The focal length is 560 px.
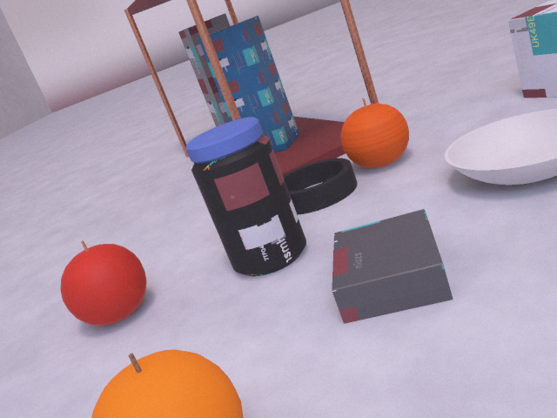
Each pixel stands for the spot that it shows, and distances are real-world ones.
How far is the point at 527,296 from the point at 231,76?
539 mm

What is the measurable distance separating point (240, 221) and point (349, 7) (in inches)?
14.14

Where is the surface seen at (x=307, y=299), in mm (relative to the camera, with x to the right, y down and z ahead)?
(22, 68, 422)

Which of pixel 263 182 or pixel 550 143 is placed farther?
pixel 550 143

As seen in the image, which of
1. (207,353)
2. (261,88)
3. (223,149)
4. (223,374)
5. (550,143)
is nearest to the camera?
(223,374)

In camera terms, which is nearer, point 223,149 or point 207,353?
point 207,353

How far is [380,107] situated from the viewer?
606mm

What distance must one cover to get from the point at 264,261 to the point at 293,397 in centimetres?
16.2

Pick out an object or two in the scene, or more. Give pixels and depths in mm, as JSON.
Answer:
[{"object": "bowl", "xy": [528, 145], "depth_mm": 527}, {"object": "jar", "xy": [246, 197], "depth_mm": 452}, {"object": "box", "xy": [254, 80], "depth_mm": 767}]

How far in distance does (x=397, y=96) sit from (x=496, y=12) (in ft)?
1.939

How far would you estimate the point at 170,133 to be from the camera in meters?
1.404

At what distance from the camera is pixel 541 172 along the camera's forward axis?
0.440 metres

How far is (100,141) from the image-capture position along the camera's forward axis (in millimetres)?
1770

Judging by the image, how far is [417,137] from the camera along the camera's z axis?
0.686 meters

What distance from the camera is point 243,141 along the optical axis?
44.4 cm

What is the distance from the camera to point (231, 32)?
0.746 meters

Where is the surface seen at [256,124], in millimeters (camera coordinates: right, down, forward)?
(-18, -70, 456)

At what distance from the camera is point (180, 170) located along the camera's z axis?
3.206 ft
